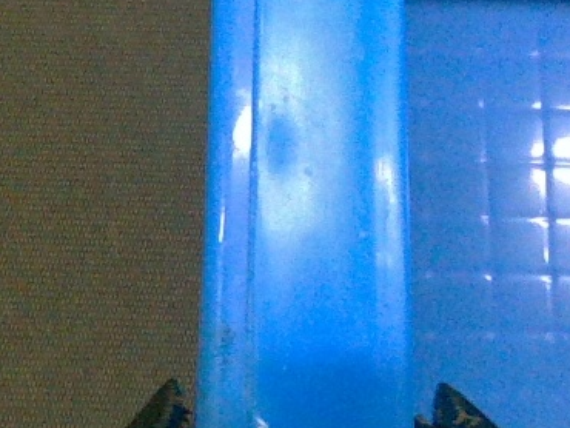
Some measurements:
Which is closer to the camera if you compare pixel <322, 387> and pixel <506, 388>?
pixel <322, 387>

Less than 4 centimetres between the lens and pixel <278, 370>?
no

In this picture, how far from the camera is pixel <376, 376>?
~7.0 centimetres

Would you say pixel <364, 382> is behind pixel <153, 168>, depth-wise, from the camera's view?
no

